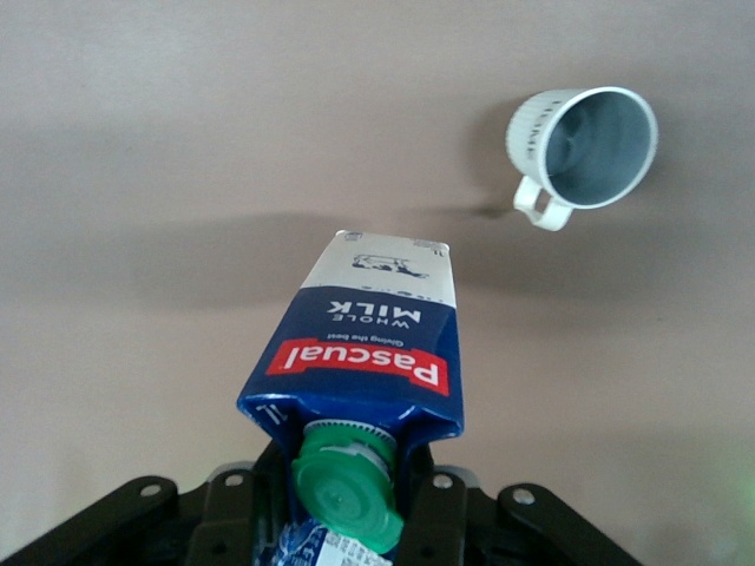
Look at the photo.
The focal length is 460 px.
Judged by actual dimensions rather than image size, the smaller of the cup and the green cap @ (345, 465) is the green cap.
the way the cup has to move sideways to be horizontally centred in the shot: left.
If the green cap @ (345, 465) were picked up and set down at the handle, it would have traveled across the image to the right.
versus the handle, the green cap @ (345, 465) in camera depth: closer
Toward the handle, the green cap @ (345, 465) must move in the image in this vertical direction: up.
The vertical direction in the picture that takes the cup to the green cap @ (345, 465) is down.
